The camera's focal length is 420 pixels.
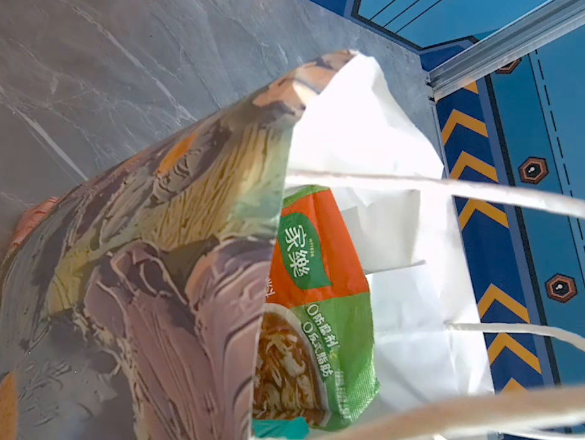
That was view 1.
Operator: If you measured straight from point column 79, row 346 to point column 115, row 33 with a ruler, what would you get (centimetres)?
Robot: 36.2 centimeters
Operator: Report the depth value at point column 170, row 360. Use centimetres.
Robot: 9.5 centimeters
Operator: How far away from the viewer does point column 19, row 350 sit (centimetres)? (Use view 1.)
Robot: 15.4 centimeters
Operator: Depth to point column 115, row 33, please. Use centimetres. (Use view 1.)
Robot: 40.4 centimeters
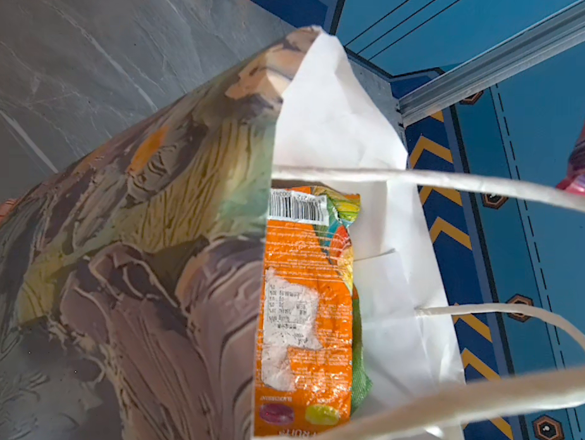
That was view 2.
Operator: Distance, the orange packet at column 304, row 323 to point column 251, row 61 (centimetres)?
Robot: 13.8 centimeters
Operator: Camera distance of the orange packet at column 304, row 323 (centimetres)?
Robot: 22.1 centimeters
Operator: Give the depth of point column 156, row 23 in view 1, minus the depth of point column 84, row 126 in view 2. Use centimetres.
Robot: 7.8 centimeters
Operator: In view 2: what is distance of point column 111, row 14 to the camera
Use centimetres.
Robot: 41.8 centimeters
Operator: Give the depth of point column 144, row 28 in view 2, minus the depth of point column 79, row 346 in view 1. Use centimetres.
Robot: 32.8 centimeters
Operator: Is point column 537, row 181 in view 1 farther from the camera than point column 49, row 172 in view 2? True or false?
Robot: True
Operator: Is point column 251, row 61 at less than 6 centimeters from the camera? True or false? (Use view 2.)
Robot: False
